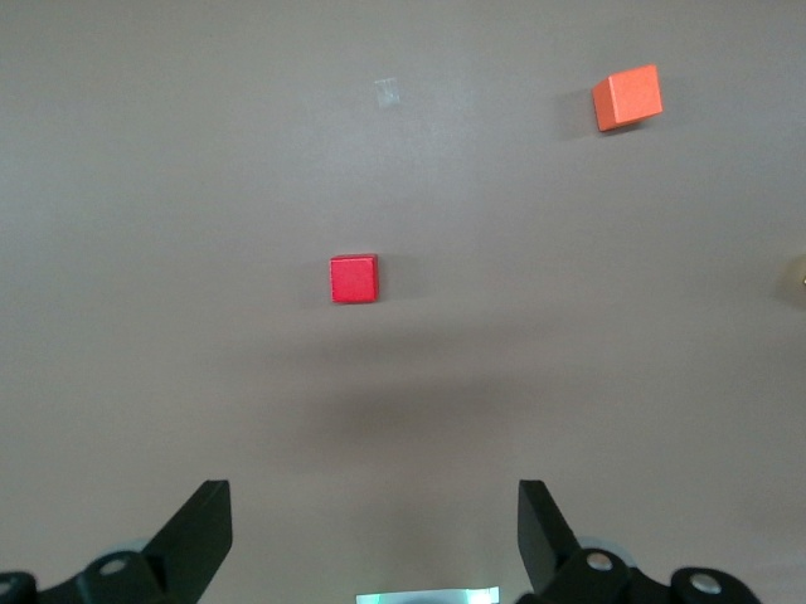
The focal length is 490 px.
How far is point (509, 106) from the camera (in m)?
0.545
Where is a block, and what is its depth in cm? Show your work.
Position in the image: (625, 97)
Edge pixels: (621, 71), (634, 122)
Span in pixels = sqrt((634 - 621)^2 + (122 - 71)^2) = 53 px
Real span: about 5.3 cm
Depth = focal length * real span / span in pixels = 490 * 5.3 / 53 = 49.0 cm
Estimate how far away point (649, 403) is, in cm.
60.8
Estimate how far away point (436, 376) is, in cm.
60.3
